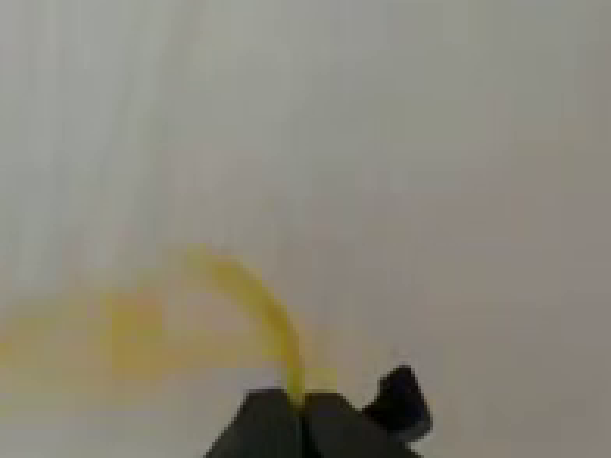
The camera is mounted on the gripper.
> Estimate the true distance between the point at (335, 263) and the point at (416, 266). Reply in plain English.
I get 0.5 in.
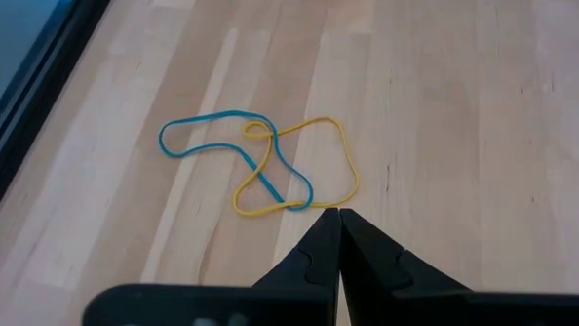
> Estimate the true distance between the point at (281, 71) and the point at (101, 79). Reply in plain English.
I get 7.0 in.
